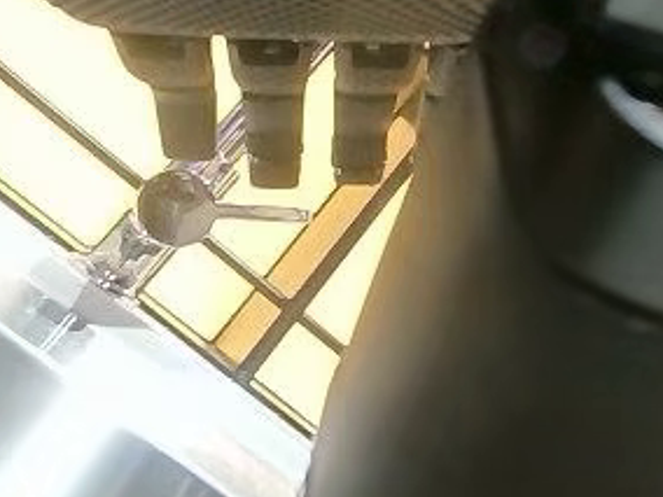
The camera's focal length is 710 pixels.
what depth is point (433, 397) at
Give it in mm. Return JSON. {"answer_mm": 65}
Judging from the image, how far is point (419, 470) from point (433, 397)? Give it in mm. Return JSON. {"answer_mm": 8}
Is point (542, 444) out past 100 mm from the camera? Return JSON. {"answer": false}
Distance of point (419, 470) from the lens? Give it in mm. Return JSON. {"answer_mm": 68}
How far are point (542, 444) and point (197, 1) from each other? Give it in mm. Return JSON. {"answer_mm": 53}
What's the z-distance of point (582, 59) from the camera? Give it in mm. Return JSON. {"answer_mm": 53}
